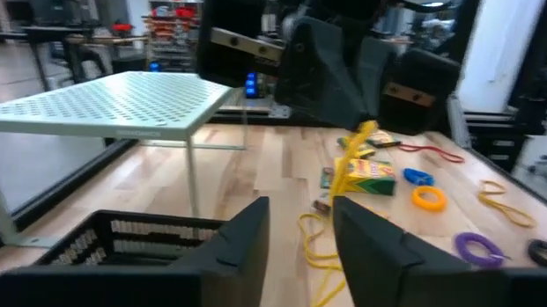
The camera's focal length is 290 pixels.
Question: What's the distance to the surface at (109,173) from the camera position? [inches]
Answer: 19.5in.

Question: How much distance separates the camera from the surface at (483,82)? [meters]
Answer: 3.847m.

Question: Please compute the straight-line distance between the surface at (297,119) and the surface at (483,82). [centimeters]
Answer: 427.6cm.

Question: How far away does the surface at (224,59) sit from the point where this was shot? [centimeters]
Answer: 19.0cm.

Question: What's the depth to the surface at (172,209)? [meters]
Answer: 0.400m.

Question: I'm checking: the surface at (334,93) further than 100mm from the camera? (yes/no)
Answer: Yes.

